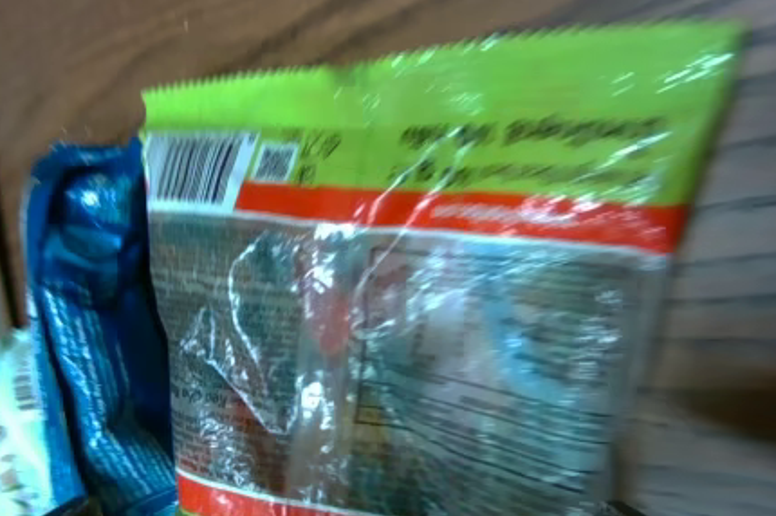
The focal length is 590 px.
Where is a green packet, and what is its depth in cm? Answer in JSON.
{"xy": [417, 206], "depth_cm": 12.5}
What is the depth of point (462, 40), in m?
0.125
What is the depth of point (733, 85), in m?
0.097
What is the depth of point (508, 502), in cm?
12.0
